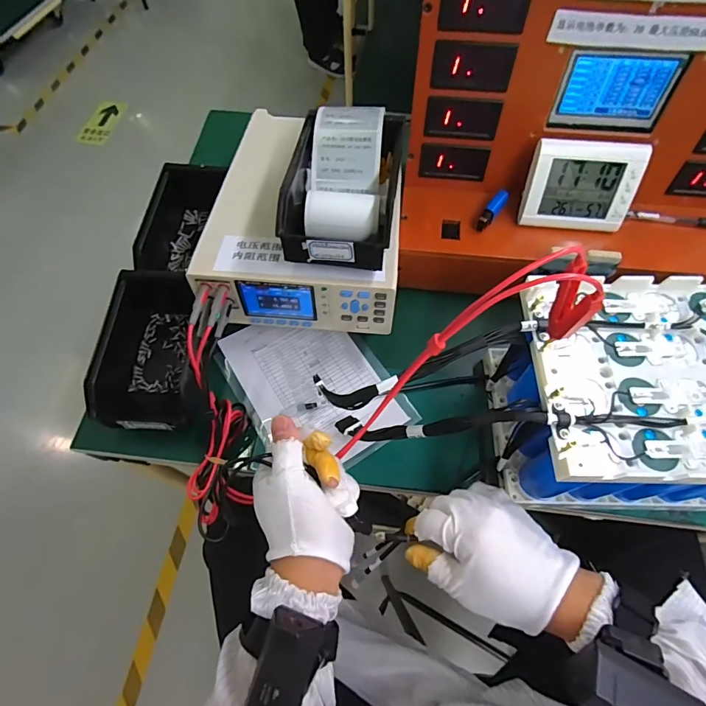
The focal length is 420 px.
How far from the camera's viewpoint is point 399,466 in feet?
1.545

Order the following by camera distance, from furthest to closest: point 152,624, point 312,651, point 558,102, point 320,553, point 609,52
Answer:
1. point 152,624
2. point 558,102
3. point 609,52
4. point 320,553
5. point 312,651

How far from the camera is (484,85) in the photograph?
1.413 feet

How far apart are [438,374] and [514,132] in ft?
0.929

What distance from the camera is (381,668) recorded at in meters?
0.440

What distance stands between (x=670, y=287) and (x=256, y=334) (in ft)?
1.431

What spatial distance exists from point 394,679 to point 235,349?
1.306 feet

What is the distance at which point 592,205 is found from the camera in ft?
1.545

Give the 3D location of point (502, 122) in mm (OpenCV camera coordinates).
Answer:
(162, -249, 456)

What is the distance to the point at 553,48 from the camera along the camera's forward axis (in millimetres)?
397

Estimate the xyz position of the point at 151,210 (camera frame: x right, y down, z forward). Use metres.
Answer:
(-0.261, -0.185, 0.545)

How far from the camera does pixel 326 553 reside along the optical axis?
0.308 metres

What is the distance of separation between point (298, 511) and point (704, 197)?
0.573 metres

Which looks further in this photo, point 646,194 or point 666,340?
point 646,194

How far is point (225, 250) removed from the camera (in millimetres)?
442

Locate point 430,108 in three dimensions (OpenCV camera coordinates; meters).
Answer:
(0.084, -0.266, 0.458)

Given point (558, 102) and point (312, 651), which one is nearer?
point (312, 651)

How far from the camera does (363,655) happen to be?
45.1 cm

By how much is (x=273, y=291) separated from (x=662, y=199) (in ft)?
1.544

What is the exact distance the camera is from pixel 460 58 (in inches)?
16.38

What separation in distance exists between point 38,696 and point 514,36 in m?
2.083

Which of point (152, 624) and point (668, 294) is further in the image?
point (152, 624)

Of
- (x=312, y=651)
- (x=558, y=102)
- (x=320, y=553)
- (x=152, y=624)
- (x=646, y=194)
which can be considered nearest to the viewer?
(x=312, y=651)
